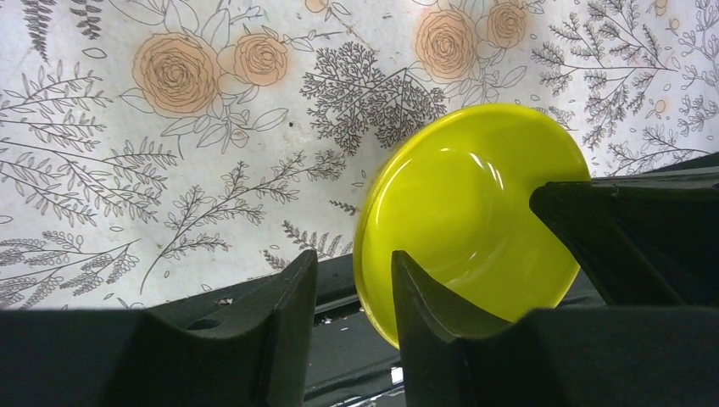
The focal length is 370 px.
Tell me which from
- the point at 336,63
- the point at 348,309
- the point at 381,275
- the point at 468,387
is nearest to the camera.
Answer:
the point at 468,387

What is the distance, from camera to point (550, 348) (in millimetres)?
34

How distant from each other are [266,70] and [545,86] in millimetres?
173

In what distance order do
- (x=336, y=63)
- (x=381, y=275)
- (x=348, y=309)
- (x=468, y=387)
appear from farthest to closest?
(x=348, y=309)
(x=336, y=63)
(x=381, y=275)
(x=468, y=387)

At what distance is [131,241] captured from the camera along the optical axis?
187 mm

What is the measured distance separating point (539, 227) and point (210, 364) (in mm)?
173

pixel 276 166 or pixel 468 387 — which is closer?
pixel 468 387

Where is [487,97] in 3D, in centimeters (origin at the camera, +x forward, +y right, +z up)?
(22.3, 7.8, 6.7)

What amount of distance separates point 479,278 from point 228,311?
14.5cm

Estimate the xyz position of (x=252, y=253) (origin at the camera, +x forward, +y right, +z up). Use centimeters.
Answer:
(20.4, -6.1, -2.5)

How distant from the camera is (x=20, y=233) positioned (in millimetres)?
174

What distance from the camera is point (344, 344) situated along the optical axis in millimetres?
227

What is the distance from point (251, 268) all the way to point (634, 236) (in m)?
0.181

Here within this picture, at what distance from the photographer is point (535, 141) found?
156 mm

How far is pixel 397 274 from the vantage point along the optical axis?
4.95 inches

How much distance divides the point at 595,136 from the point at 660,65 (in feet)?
0.227

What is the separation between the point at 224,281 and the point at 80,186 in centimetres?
8.4

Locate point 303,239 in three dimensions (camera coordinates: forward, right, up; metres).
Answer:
(0.210, -0.033, -0.018)

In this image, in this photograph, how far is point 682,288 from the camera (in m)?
0.126

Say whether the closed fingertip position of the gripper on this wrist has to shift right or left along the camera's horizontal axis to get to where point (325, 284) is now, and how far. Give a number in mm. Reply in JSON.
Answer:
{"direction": "left", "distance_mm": 20}

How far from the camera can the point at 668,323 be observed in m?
0.034

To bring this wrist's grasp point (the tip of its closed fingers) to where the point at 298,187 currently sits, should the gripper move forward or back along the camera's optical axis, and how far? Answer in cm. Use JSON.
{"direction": "forward", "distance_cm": 5.4}

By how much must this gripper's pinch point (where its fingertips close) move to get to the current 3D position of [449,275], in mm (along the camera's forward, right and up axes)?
(46, 50, -18)

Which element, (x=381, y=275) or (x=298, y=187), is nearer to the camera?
(x=381, y=275)

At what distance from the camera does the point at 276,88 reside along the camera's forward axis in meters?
0.192

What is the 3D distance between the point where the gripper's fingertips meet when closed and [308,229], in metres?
0.067
